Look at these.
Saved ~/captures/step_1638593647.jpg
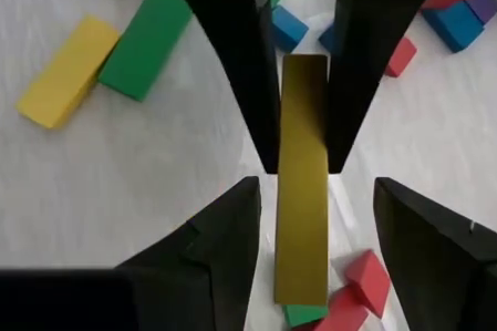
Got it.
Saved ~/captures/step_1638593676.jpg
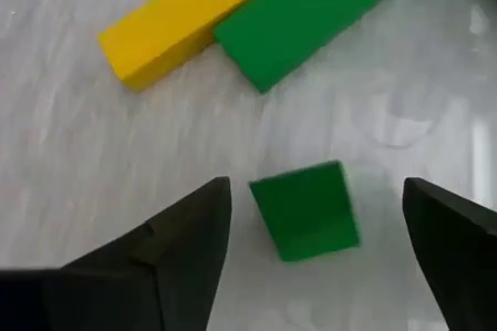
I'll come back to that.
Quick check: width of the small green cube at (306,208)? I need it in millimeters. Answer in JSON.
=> {"value_mm": 29}
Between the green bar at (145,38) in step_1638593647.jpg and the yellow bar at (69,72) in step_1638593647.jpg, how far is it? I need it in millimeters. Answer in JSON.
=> {"value_mm": 52}
